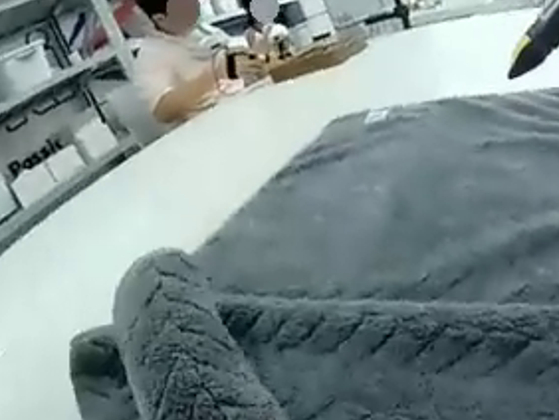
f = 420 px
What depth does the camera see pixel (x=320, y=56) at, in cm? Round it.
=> 129 cm.
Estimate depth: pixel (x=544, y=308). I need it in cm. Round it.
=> 16 cm.
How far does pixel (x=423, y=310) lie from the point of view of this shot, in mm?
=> 195 mm.
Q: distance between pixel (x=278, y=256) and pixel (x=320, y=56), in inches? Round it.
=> 44 in.
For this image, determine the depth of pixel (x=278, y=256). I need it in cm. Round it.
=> 30 cm.
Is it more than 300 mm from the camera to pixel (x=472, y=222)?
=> No.
